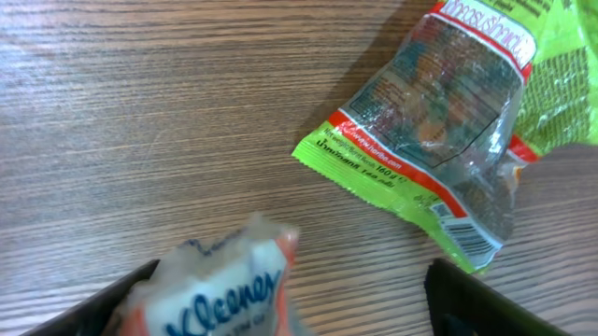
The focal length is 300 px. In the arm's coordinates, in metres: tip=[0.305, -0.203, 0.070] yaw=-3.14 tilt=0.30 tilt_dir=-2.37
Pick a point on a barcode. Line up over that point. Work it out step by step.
Barcode: pixel (476, 243)
Spot straight below the gripper: (267, 191)
Error right in the picture ≈ 0.115 m
Error up in the picture ≈ -0.026 m
Picture right, in the arm's axes = (cos(yaw), sin(yaw)) = (cos(-3.14), sin(-3.14)) = (-1.000, -0.002)
Picture up, in the arm's axes = (-sin(yaw), cos(yaw)) = (0.002, -1.000)
Move = error right × picture right + error up × picture up = 0.115 × (-1.000, -0.002) + (-0.026) × (0.002, -1.000) = (-0.115, 0.026) m
New position = tip + move = (0.305, -0.203) + (-0.115, 0.026) = (0.190, -0.177) m
Distance to move = √((-0.115)² + 0.026²) = 0.118 m
Lined up already (within 0.02 m)? 0.118 ≥ 0.02, so no
